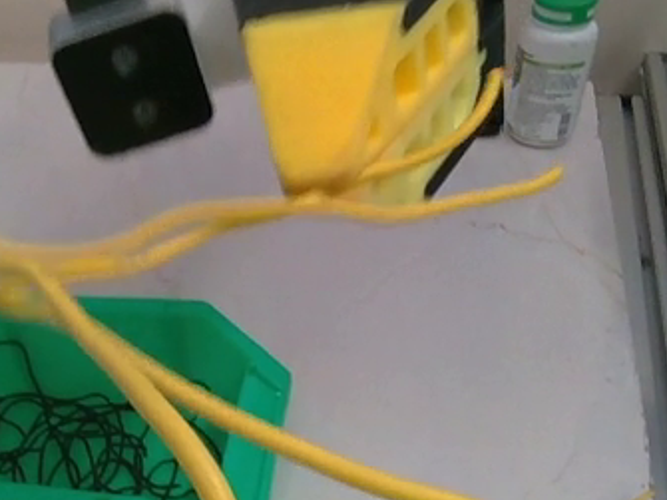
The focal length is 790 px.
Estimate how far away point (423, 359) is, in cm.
44.3
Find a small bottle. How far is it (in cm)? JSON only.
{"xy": [558, 40], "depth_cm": 51.6}
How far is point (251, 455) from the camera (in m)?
0.36
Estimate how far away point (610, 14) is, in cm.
64.4
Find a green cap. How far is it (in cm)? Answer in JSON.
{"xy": [566, 2], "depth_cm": 50.6}
